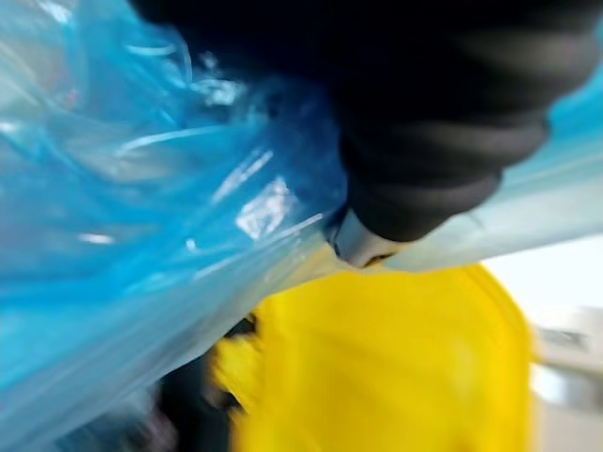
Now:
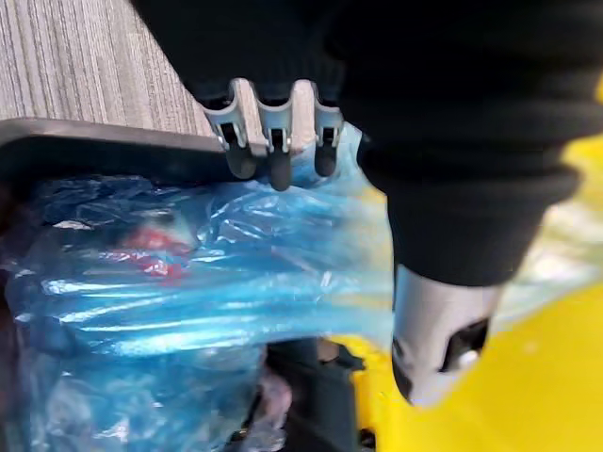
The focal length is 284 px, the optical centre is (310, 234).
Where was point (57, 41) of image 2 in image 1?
out of view
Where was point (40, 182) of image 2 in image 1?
out of view
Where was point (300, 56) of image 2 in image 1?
on the gripper
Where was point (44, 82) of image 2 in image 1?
out of view
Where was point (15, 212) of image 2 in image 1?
out of view
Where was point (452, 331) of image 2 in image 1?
moved
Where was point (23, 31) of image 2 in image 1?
out of view
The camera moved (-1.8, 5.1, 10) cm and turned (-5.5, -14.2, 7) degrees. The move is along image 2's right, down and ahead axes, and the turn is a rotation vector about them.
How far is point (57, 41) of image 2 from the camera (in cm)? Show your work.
Same point in image 1: out of view, so can't triangulate
Depth: about 42.1 cm
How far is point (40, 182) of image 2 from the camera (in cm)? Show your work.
Same point in image 1: out of view, so can't triangulate
Depth: about 18.4 cm
